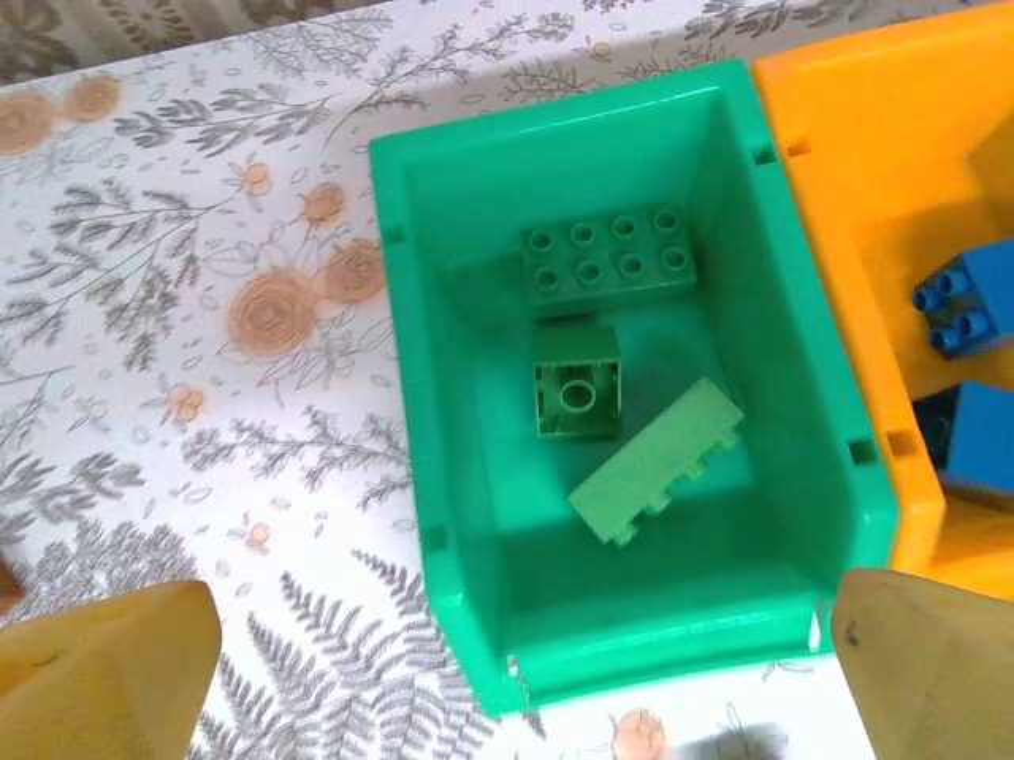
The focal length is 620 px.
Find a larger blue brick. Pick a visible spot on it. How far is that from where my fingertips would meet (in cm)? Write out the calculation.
Where the fingertips would meet: at (524, 606), depth: about 9.4 cm
Larger blue brick: at (967, 300), depth: about 21.4 cm
Ahead = object depth - fingertip depth = 21.4 - 9.4 = 12.0 cm
Right of the fingertips: about 15.8 cm
Down from the fingertips: about -6.3 cm
Distance = sqrt(ahead^2 + right^2 + down^2) = sqrt(12.0^2 + 15.8^2 + (-6.3)^2) = 20.8 cm
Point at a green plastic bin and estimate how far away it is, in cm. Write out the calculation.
Location: (550, 616)
Edges: (565, 102), (689, 672)
Span in the image = sqrt((689 - 565)^2 + (672 - 102)^2) = 583 px
Real span: about 18.0 cm
Distance from the camera = focal length * real span / span in the image = 620 * 18.0 / 583 = 19.1 cm
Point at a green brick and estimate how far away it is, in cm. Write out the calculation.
Location: (699, 423)
Edges: (589, 526), (729, 401)
Span in the image = sqrt((729 - 589)^2 + (526 - 401)^2) = 188 px
Real span: about 6.2 cm
Distance from the camera = focal length * real span / span in the image = 620 * 6.2 / 188 = 20.4 cm
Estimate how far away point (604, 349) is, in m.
0.221
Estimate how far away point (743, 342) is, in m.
0.212
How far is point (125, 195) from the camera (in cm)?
29.2
